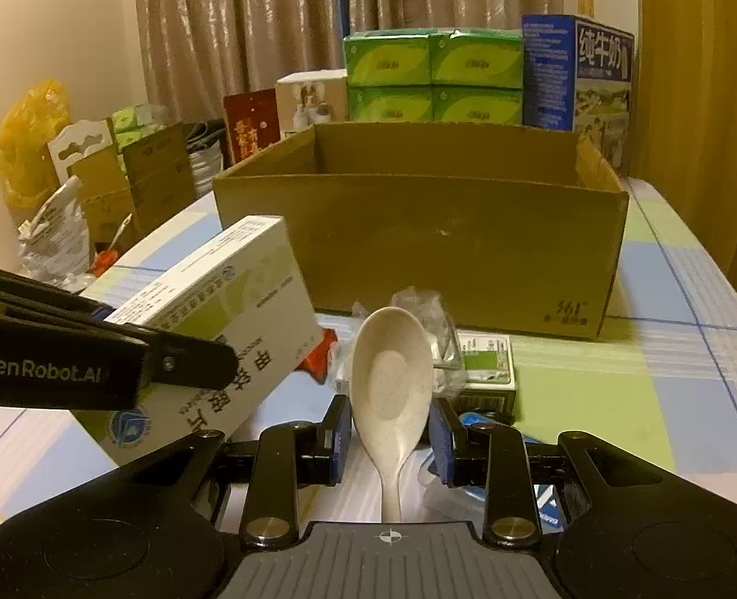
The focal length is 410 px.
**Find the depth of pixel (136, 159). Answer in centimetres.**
110.2 centimetres

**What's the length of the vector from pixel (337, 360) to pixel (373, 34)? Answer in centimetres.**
49.7 centimetres

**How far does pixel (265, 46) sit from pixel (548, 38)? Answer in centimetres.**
134.0 centimetres

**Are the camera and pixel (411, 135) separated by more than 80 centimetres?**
no

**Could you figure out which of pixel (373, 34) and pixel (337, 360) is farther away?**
pixel (373, 34)

